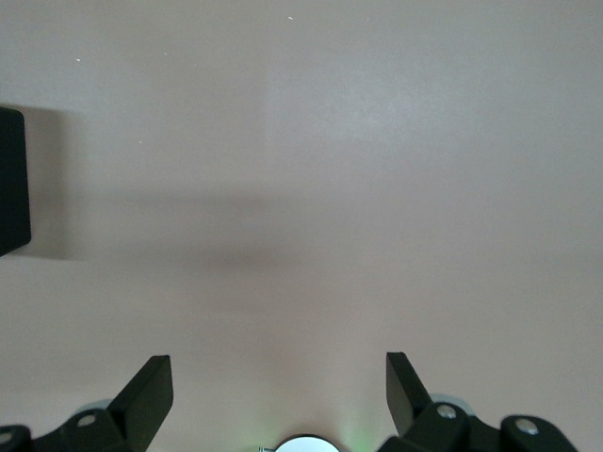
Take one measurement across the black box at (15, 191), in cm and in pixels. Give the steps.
Real span ~ 21.8 cm
Edge pixels: (15, 110), (15, 248)
Apparent span = 248 - 110 = 138 px
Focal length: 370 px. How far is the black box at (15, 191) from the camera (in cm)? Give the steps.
Distance = focal length * real span / apparent span = 370 * 21.8 / 138 = 58.4 cm
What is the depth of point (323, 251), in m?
0.623
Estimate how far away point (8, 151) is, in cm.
54.7
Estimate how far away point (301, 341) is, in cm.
66.1
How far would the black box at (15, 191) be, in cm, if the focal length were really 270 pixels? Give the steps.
Distance = focal length * real span / apparent span = 270 * 21.8 / 138 = 42.7 cm
